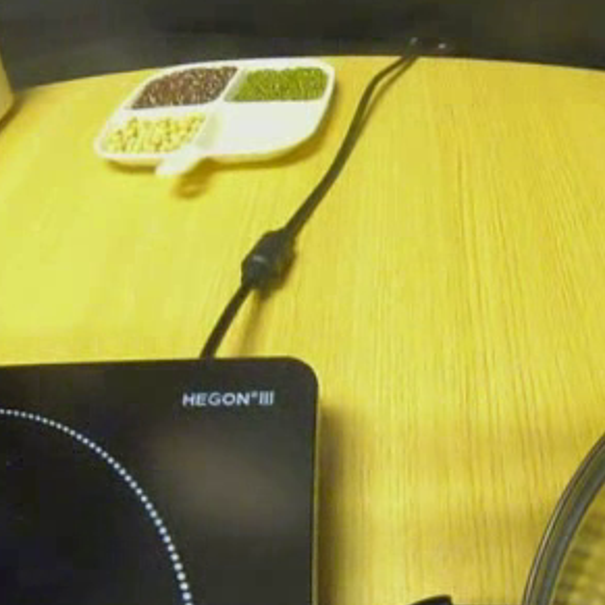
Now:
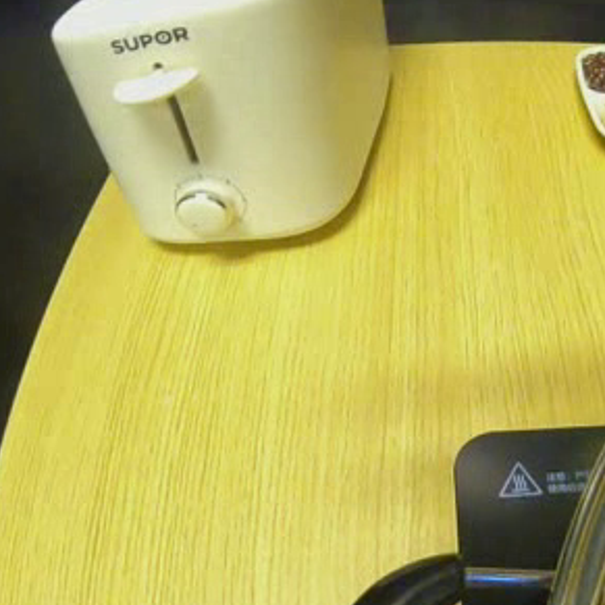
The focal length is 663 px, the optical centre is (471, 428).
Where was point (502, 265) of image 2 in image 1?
out of view
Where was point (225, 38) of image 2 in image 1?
out of view
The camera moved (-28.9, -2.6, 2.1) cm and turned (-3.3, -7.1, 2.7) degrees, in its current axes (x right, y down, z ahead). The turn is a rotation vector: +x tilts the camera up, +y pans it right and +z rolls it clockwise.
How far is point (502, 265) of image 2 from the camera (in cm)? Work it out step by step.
Same point in image 1: out of view, so can't triangulate
Estimated depth ~ 31.1 cm
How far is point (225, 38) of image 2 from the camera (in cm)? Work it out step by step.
Same point in image 1: out of view, so can't triangulate
Estimated depth ~ 19.4 cm
